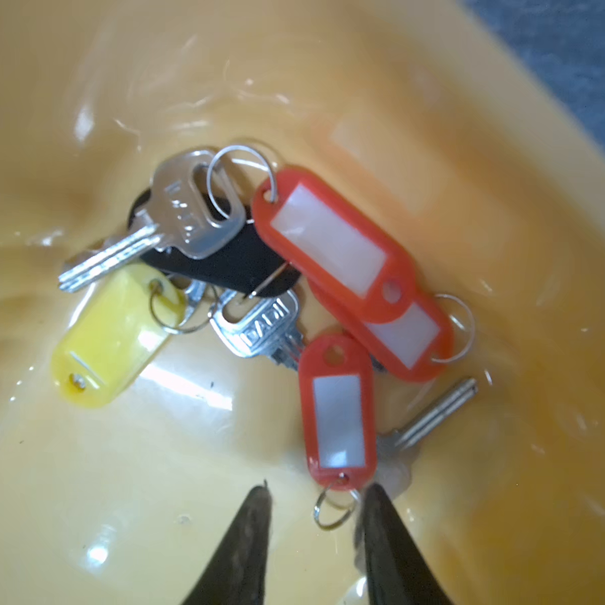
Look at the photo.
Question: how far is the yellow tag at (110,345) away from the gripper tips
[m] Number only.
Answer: 0.072

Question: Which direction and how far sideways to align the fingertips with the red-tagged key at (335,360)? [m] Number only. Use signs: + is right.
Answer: 0.005

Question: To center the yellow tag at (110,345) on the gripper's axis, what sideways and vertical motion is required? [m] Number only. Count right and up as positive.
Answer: [-0.061, 0.033]

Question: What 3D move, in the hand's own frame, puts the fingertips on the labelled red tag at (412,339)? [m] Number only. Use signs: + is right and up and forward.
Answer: [0.026, 0.037, 0.017]

